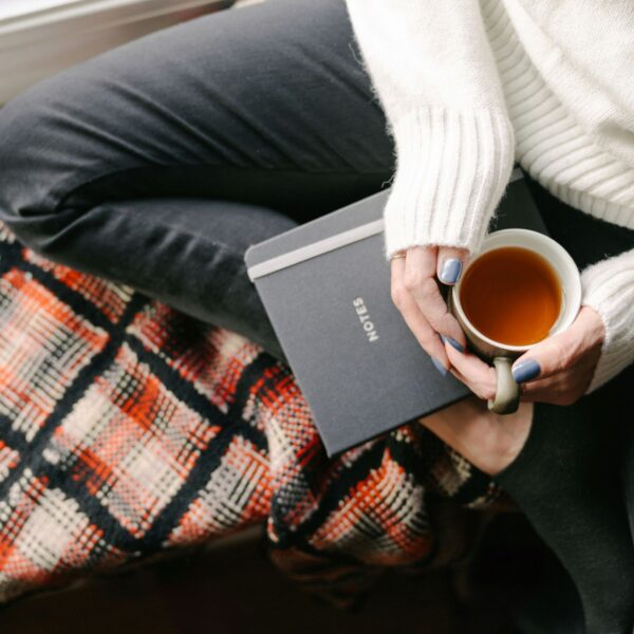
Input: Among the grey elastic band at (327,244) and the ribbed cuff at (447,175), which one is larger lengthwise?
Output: the grey elastic band
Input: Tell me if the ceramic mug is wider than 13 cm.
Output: nope
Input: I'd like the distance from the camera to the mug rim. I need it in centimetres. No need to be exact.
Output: ~61 cm
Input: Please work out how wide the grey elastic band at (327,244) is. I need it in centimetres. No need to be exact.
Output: ~1 cm
